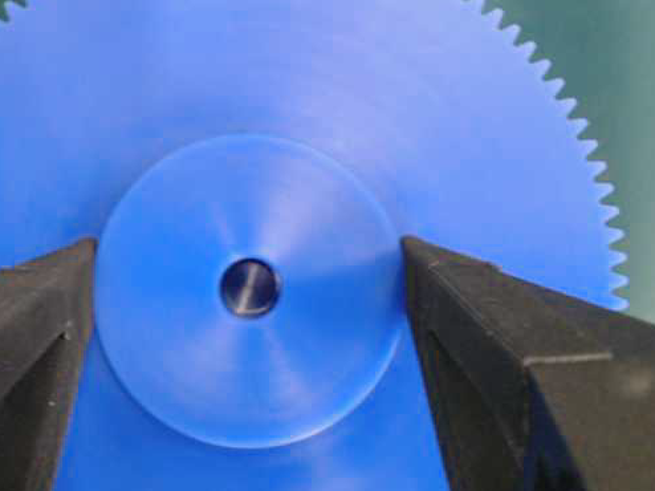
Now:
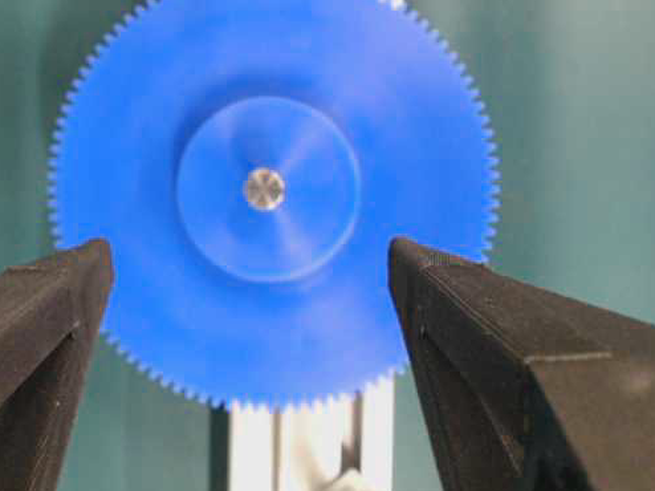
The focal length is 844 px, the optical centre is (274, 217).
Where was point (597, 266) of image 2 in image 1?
out of view
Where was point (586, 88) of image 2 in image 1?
out of view
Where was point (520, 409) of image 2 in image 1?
on the gripper
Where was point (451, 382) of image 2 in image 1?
on the gripper
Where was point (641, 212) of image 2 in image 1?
out of view
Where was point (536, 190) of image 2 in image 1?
[615, 133]
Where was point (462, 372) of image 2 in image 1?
on the gripper
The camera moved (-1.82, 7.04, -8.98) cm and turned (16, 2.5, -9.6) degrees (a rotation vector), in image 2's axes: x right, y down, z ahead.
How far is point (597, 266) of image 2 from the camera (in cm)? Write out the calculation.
Same point in image 1: out of view, so can't triangulate
Estimated depth ≈ 33.4 cm
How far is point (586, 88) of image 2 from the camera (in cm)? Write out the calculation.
Same point in image 1: out of view, so can't triangulate
Estimated depth ≈ 33.1 cm
